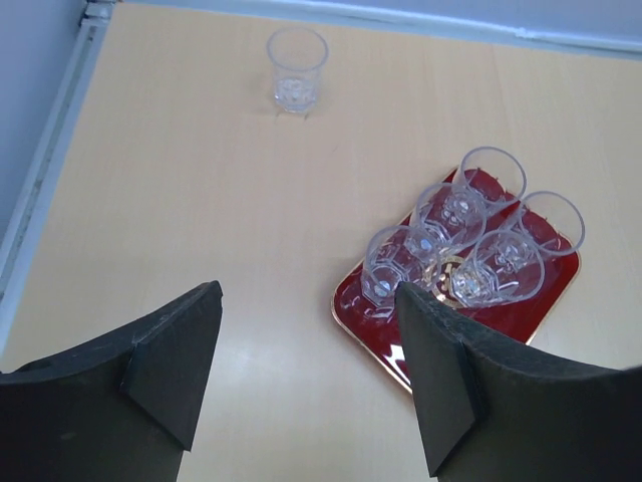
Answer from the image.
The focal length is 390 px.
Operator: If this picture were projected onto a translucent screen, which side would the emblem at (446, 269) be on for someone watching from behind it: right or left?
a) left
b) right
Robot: a) left
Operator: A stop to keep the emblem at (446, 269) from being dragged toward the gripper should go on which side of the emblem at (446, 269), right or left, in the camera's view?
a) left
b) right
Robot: a) left
